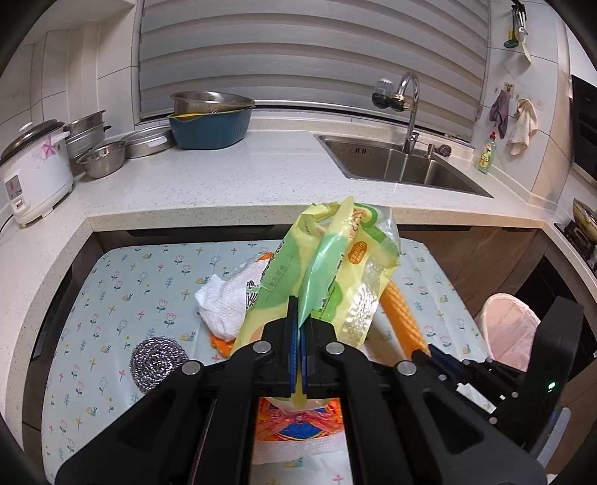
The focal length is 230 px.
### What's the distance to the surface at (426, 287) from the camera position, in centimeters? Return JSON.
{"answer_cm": 33.8}

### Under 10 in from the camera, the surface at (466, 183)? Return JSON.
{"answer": false}

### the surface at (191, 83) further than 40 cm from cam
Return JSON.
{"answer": true}

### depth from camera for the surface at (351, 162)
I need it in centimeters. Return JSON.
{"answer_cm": 84.6}

